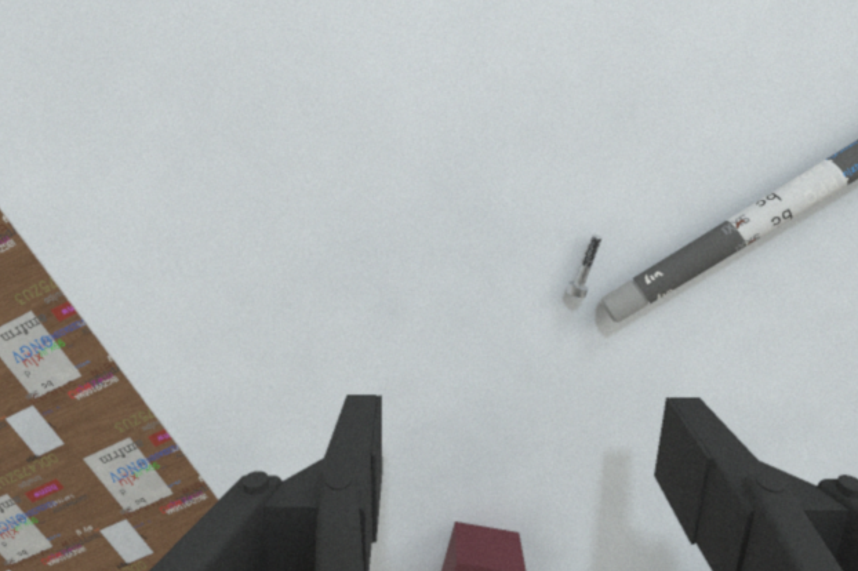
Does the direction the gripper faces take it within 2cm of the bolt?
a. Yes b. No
b. No
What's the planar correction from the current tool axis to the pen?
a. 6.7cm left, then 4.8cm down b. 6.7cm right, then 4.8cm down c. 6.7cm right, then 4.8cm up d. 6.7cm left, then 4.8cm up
c. 6.7cm right, then 4.8cm up
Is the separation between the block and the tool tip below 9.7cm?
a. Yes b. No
a. Yes
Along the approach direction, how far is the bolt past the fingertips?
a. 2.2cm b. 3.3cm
b. 3.3cm
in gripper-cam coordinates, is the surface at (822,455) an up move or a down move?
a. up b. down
b. down
